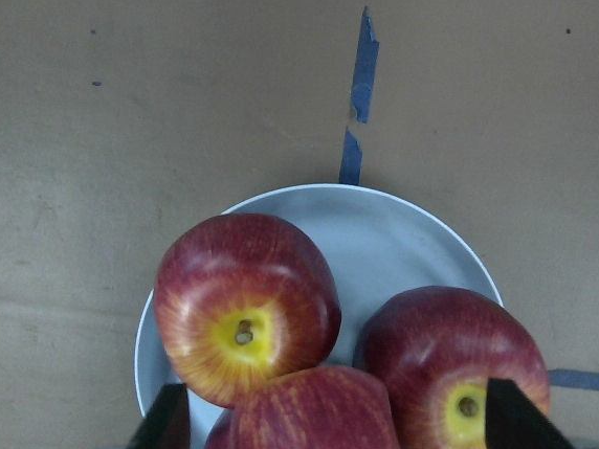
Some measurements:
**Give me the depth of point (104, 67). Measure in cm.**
23.1 centimetres

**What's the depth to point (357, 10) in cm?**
22.9 centimetres

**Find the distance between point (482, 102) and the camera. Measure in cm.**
23.7 centimetres

